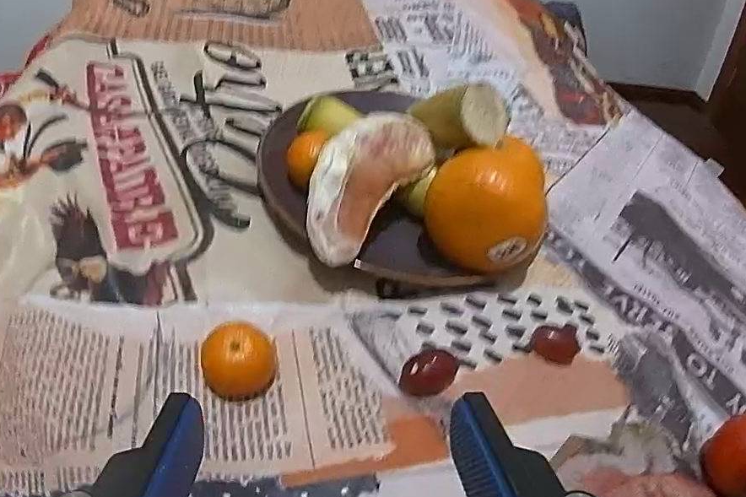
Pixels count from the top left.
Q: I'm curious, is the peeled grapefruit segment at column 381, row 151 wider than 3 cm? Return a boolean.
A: True
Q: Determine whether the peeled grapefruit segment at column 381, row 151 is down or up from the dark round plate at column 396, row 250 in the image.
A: up
